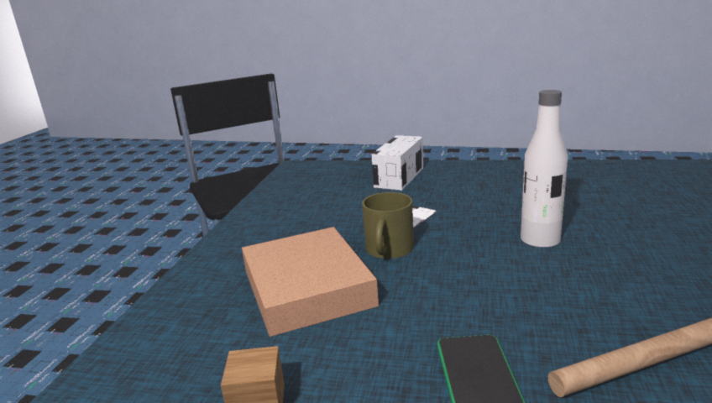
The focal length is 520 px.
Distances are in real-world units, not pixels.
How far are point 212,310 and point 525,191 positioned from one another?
1.596 feet

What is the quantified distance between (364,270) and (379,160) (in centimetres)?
40.4

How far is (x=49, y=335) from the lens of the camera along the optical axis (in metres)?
2.027

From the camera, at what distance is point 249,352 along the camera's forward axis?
0.537 meters

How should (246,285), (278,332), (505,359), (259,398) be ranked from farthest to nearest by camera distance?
(246,285)
(278,332)
(505,359)
(259,398)

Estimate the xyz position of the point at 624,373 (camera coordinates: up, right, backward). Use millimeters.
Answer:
(-173, 270, -525)

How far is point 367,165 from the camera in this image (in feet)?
3.985

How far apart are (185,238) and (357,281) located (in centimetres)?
227.1

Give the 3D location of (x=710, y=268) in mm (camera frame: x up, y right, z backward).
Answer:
(-91, 483, -710)

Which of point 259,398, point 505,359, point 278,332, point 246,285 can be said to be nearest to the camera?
point 259,398

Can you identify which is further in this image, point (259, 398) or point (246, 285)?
point (246, 285)

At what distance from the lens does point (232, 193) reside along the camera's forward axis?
201.4 centimetres

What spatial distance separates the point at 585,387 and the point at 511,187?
0.561 m

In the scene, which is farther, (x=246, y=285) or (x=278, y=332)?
(x=246, y=285)

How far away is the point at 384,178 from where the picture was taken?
106.2cm

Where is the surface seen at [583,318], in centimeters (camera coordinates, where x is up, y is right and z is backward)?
(-14.1, 27.5, -62.9)

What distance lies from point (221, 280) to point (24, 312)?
1883 mm

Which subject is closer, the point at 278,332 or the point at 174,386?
the point at 174,386

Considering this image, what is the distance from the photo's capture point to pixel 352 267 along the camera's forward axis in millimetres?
698

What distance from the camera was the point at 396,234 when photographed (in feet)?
2.579

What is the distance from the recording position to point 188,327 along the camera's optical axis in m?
0.671

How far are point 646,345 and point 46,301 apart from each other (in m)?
2.396

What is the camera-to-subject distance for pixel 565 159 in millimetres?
752
